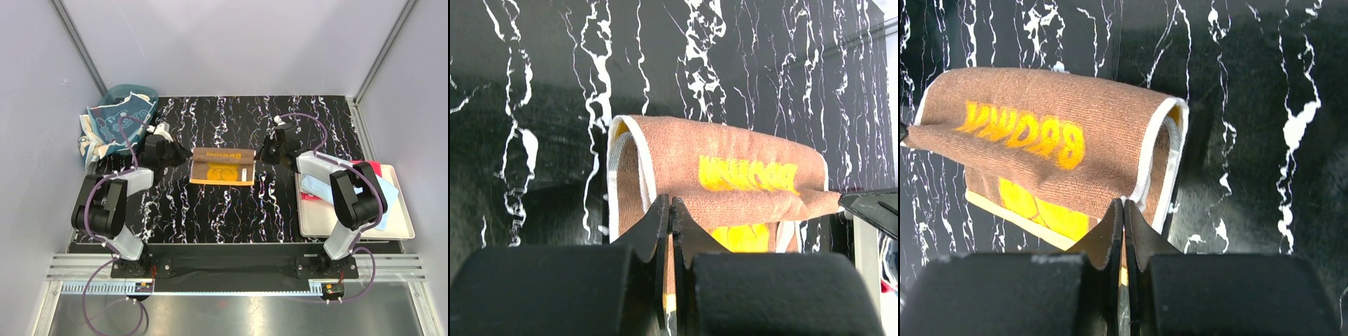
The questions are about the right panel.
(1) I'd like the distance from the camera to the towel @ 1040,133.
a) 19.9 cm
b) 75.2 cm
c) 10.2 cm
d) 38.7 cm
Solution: a)
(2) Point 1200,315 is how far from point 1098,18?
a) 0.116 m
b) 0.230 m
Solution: b)
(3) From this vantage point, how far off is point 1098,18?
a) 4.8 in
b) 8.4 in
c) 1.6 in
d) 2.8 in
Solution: b)
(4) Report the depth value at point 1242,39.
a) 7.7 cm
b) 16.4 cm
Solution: b)
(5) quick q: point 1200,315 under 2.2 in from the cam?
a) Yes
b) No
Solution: a)
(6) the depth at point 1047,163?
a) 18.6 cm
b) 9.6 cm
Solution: a)
